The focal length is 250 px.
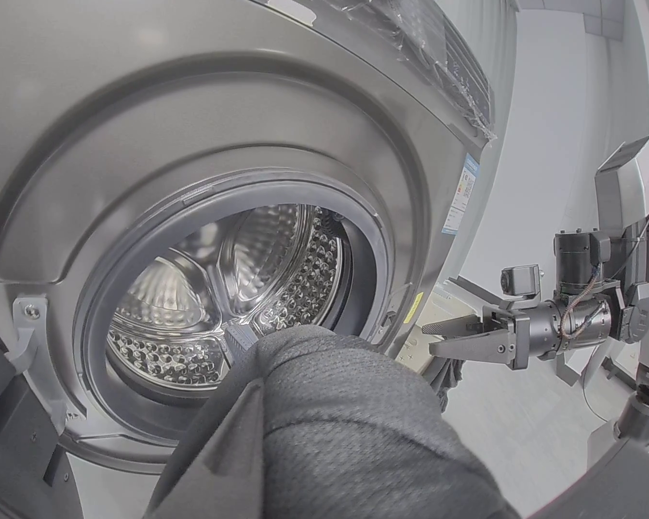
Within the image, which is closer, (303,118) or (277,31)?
(277,31)

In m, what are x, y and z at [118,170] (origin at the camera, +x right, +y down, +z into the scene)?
(-0.109, -0.049, 0.102)

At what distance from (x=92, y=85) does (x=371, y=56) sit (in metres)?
0.183

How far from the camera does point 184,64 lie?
94 millimetres

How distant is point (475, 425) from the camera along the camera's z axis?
0.796m

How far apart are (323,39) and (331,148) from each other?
3.13 inches

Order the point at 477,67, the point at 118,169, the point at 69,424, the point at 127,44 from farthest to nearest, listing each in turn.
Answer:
the point at 477,67 > the point at 69,424 > the point at 118,169 > the point at 127,44

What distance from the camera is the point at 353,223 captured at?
0.783 feet

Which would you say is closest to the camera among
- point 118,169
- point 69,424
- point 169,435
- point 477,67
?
point 118,169

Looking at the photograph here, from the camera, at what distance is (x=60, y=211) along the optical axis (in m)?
0.087

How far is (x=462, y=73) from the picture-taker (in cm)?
23.5

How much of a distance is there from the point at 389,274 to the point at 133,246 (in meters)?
0.279

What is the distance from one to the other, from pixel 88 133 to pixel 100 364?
160 mm

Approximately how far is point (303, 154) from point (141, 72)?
0.116 m

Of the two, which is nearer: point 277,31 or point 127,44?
point 127,44

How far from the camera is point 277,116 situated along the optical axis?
0.147 meters

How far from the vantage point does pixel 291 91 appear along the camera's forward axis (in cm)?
14.3

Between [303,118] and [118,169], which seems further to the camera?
[303,118]

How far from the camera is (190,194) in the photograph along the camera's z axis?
0.131m

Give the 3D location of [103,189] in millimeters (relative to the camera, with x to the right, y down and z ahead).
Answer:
(-118, -38, 100)

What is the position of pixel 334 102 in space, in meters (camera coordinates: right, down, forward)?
(0.011, -0.114, 0.165)

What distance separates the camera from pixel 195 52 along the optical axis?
0.093m

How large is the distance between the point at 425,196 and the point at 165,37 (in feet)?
0.937
